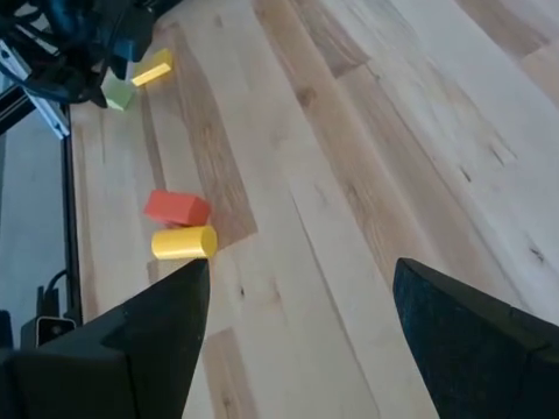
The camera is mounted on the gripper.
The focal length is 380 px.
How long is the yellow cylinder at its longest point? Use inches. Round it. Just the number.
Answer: 3
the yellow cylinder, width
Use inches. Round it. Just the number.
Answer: 1
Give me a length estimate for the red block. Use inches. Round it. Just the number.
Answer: 3
